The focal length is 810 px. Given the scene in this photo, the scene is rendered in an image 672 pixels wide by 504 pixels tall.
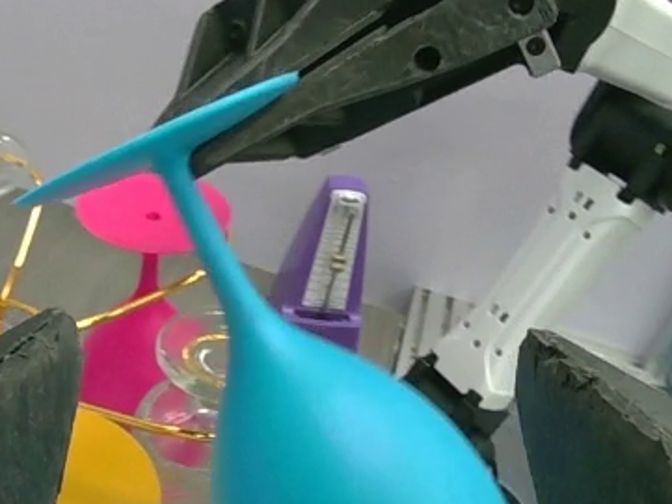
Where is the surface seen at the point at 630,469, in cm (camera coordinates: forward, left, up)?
(9.6, -3.4, -2.6)

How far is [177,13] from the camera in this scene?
0.867 meters

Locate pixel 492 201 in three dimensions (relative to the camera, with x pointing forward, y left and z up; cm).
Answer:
(91.1, -17.5, 5.7)

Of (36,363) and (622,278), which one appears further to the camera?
(622,278)

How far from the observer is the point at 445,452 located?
195mm

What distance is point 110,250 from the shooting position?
35.88 inches

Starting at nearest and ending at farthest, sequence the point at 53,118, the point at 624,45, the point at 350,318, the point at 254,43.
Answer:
the point at 254,43
the point at 624,45
the point at 350,318
the point at 53,118

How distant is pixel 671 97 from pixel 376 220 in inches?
18.54

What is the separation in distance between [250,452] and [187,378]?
117 millimetres

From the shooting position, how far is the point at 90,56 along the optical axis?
35.96 inches

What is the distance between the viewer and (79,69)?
36.42 inches

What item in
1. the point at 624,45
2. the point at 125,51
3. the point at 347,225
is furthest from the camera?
the point at 125,51

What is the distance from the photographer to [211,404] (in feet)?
0.998

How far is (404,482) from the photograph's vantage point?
0.612ft

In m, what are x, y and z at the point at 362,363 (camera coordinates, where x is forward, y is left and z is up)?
(0.211, -0.007, -0.029)

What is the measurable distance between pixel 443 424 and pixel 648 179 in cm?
42.1

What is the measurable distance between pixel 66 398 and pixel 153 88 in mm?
827

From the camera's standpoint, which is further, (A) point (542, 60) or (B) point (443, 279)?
(B) point (443, 279)

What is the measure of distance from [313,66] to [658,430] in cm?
15.7

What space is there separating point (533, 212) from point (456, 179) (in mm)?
93

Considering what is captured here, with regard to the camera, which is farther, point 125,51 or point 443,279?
point 443,279

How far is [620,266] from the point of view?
914mm

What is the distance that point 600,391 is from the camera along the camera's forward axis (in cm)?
10.6
